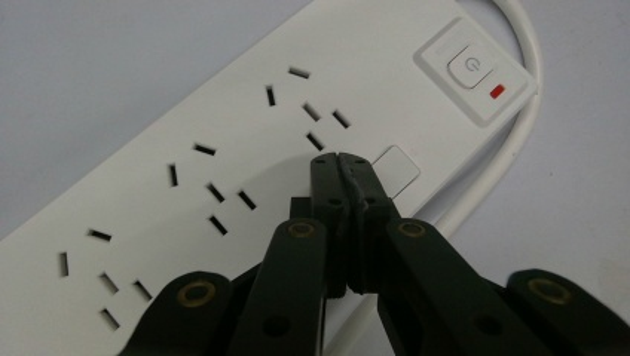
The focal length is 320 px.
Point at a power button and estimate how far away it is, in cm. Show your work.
Location: (471, 66)
Endpoints: (458, 53), (482, 77)
Size in the image = sqrt((482 - 458)**2 + (77 - 53)**2) = 34 px
True size ~ 1.3 cm
Depth = focal length * true size / size in the image = 320 * 1.3 / 34 = 12.2 cm
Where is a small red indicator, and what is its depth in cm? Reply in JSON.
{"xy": [499, 89], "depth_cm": 12.1}
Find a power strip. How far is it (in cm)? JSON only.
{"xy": [379, 79], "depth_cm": 12.1}
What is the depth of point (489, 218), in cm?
13.9
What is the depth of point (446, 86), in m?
0.120
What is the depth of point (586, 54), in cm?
15.5
